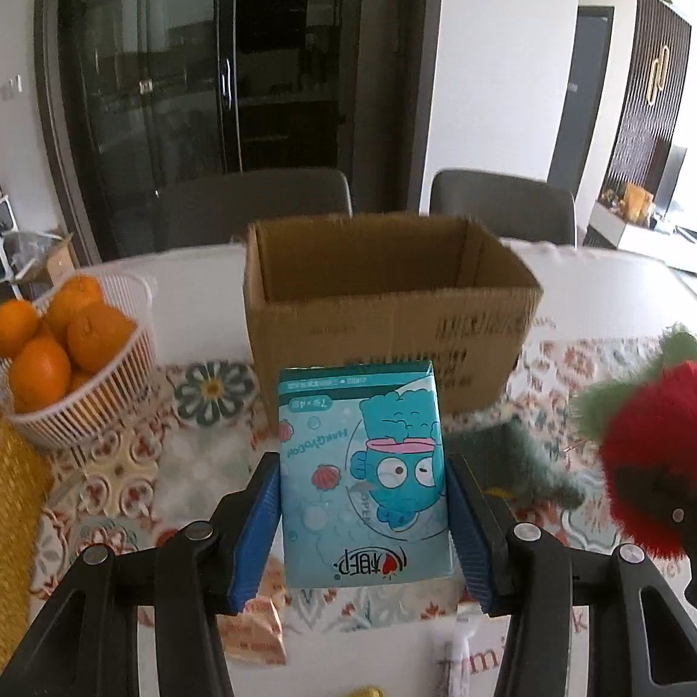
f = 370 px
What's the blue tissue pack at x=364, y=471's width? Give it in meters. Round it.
approx. 0.05 meters
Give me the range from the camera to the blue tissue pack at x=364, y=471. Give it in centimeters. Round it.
approx. 11 centimeters
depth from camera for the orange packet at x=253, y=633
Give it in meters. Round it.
approx. 0.20 meters
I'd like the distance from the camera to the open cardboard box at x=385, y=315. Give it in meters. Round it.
approx. 0.25 meters
